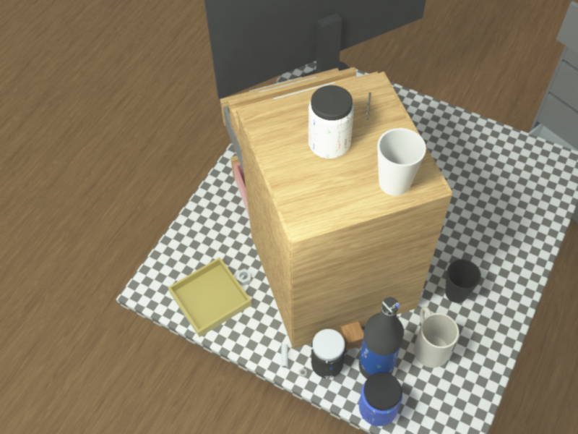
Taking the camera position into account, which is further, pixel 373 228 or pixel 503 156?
pixel 503 156

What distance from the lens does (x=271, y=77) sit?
1.812 meters

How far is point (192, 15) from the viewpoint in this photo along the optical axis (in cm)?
338.3

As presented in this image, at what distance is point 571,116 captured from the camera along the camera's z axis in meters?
2.624

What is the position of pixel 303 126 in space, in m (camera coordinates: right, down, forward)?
(0.026, -0.166, 1.330)

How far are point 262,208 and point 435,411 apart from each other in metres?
0.561

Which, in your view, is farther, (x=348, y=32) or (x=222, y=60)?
(x=348, y=32)

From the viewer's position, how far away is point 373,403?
1396mm

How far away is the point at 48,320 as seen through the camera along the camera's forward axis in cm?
254.7

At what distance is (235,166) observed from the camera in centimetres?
175.7

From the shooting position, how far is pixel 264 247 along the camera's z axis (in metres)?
1.551

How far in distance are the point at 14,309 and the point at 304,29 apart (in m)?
1.533

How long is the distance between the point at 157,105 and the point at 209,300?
1.634 m

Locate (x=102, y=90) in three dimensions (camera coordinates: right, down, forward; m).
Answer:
(-0.812, -0.553, 3.136)

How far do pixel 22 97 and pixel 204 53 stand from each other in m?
0.812

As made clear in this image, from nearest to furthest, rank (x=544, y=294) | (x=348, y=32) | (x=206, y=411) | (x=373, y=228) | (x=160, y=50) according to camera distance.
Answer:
1. (x=373, y=228)
2. (x=348, y=32)
3. (x=206, y=411)
4. (x=544, y=294)
5. (x=160, y=50)

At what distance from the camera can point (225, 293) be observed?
5.411 ft
